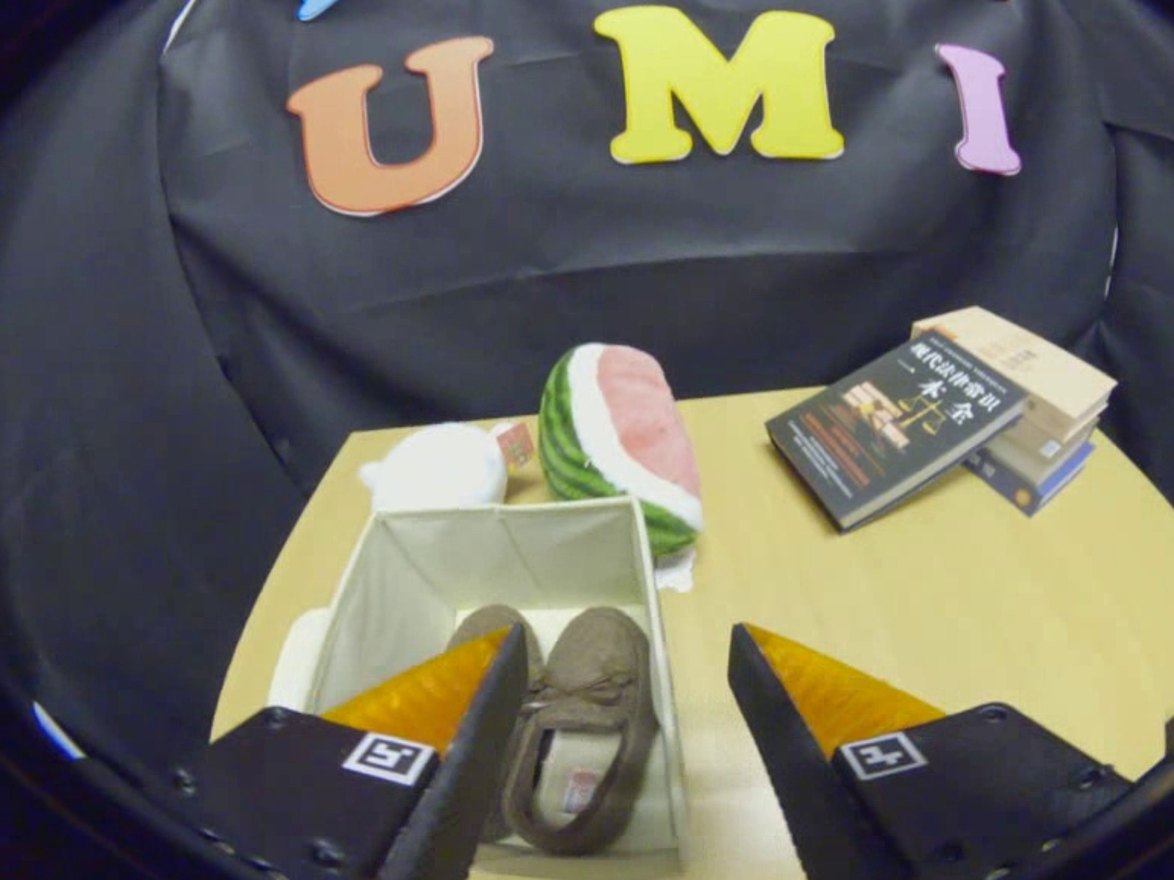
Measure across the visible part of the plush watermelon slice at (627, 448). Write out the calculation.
Actual size ≈ 13.9 cm
Edges: (543, 470), (686, 434)
Apparent size = √((686 − 543)² + (470 − 434)²) = 147 px
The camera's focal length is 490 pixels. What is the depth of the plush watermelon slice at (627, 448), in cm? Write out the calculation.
Distance = focal length × actual size / apparent size = 490 × 13.9 / 147 = 46.3 cm
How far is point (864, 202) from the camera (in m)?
0.65
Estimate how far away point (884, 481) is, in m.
0.45
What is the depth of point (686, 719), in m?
0.31
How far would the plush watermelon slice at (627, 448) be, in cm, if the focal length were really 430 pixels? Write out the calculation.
Distance = focal length × actual size / apparent size = 430 × 13.9 / 147 = 40.7 cm
